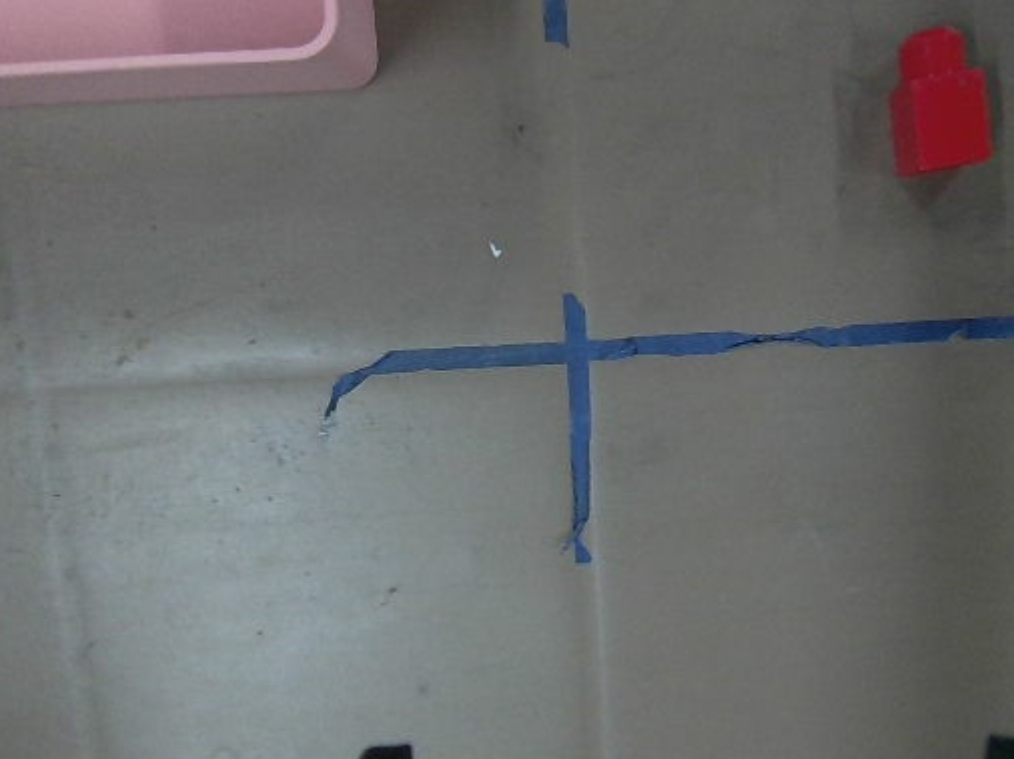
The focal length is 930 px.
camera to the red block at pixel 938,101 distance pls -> It's 0.38 m away.
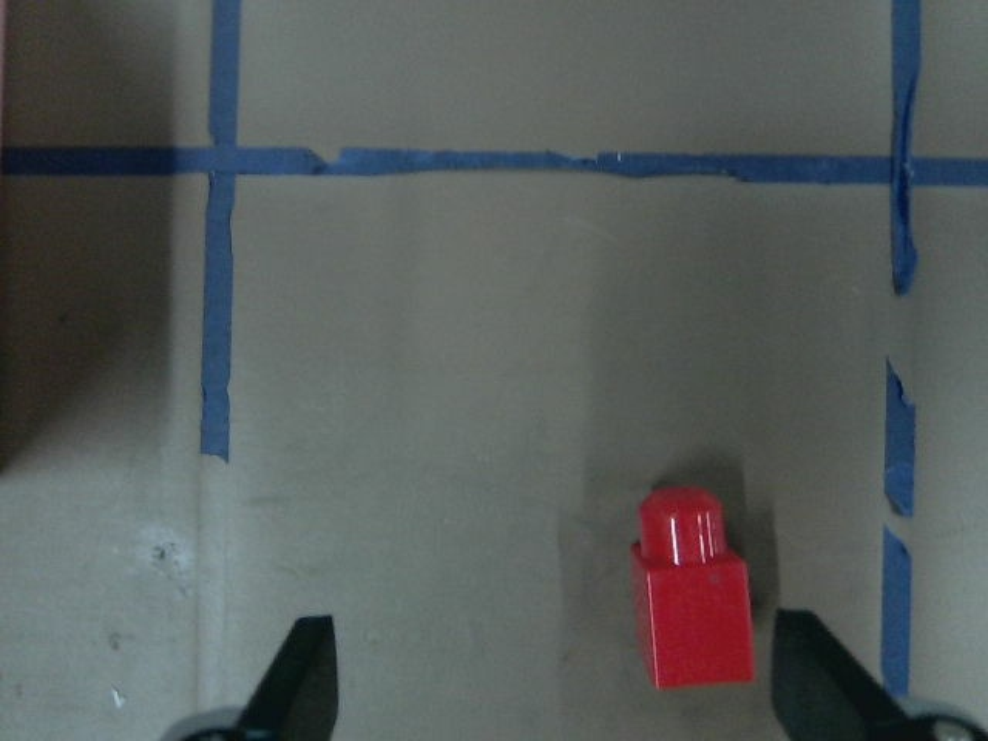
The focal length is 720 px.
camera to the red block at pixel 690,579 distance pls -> It's 0.22 m away.
